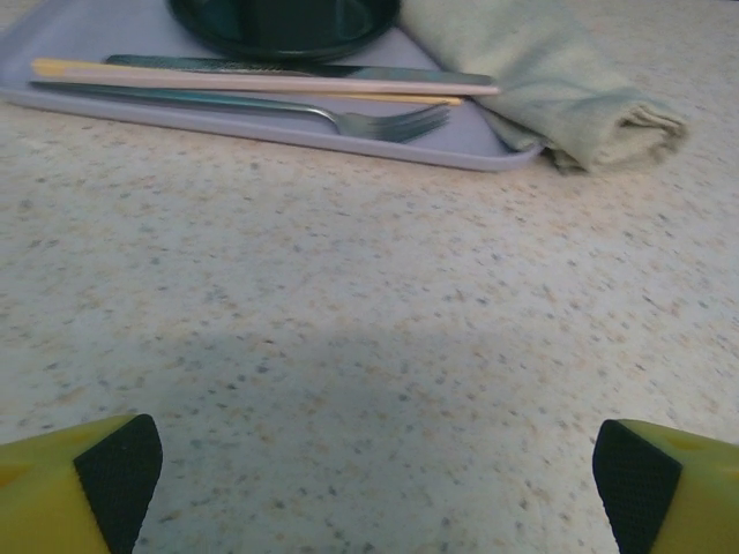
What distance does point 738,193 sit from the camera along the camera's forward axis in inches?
9.71

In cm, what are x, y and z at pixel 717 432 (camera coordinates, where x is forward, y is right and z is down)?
(16.7, 13.1, 5.9)

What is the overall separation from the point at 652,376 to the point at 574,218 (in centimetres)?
8.4

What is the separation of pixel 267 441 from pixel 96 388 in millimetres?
64

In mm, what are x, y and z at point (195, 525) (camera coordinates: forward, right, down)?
(137, -53, 77)

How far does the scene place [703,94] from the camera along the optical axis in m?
0.303

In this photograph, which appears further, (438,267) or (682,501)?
(438,267)

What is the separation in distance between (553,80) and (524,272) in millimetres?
122

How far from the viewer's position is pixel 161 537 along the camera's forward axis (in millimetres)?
134

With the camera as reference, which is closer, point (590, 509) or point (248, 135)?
point (590, 509)

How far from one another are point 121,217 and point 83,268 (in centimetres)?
2.9

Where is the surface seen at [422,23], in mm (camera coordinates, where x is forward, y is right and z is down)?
(294, 35, -166)

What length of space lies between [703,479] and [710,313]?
0.556 feet

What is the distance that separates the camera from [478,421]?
16.2 centimetres

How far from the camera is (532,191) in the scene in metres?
0.234

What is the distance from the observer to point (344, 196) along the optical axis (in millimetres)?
220

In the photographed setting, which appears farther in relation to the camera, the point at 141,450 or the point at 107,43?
the point at 107,43

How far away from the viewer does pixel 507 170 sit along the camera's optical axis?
0.789 feet

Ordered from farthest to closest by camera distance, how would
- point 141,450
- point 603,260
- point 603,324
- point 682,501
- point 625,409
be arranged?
point 603,260
point 603,324
point 625,409
point 141,450
point 682,501

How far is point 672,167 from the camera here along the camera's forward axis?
25.4cm

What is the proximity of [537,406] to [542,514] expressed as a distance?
0.037 metres

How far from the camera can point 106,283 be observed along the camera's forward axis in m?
0.182

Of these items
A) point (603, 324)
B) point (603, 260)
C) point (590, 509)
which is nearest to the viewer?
point (590, 509)
